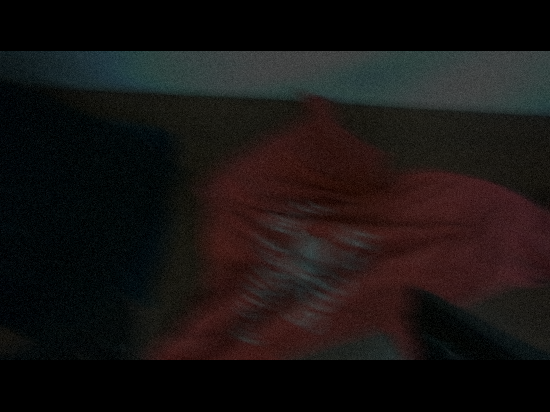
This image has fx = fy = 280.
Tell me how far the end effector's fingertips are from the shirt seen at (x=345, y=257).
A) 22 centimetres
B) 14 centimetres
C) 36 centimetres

C

